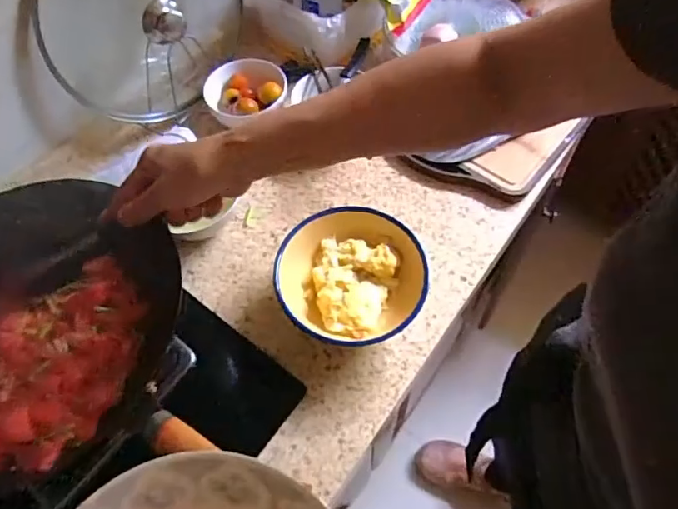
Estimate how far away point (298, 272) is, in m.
0.603
